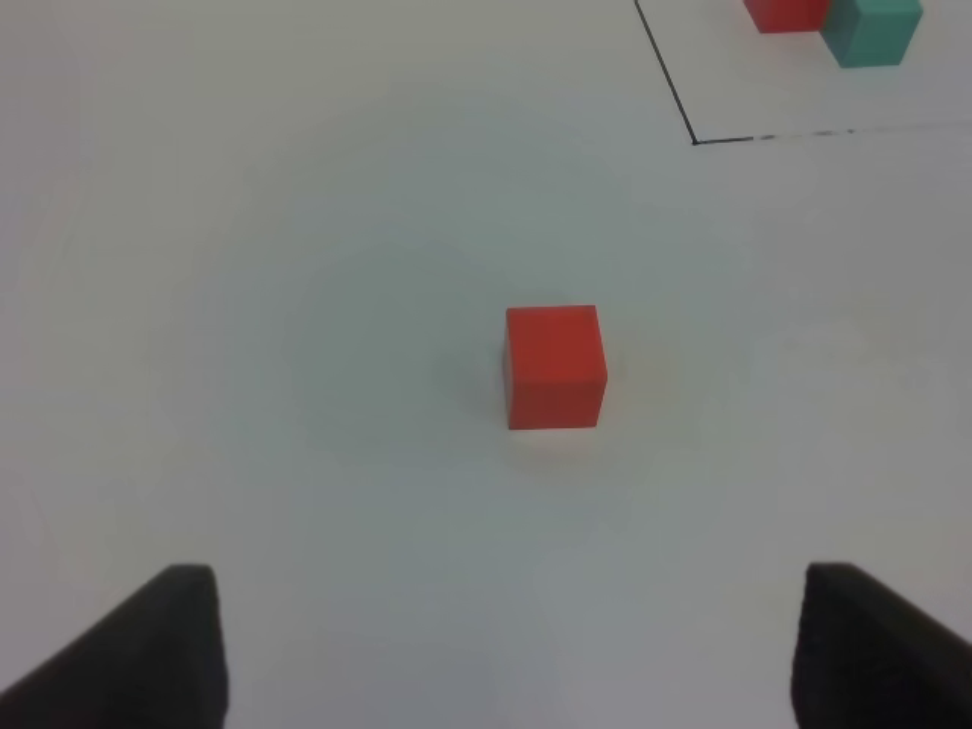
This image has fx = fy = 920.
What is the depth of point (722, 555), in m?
0.38
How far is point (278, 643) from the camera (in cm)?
35.8
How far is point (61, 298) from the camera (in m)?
0.46
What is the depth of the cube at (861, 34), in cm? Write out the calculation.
Physical span ≈ 5.3 cm
Opposite edges: (822, 34), (912, 34)
Span in the image = 912 - 822 = 90 px
Distance = focal length * physical span / span in the image = 920 * 5.3 / 90 = 54.2 cm
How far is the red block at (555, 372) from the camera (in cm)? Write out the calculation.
Physical span ≈ 5.4 cm
Opposite edges: (553, 306), (557, 426)
Span in the image = sqrt((557 - 553)^2 + (426 - 306)^2) = 120 px
Distance = focal length * physical span / span in the image = 920 * 5.4 / 120 = 41.4 cm
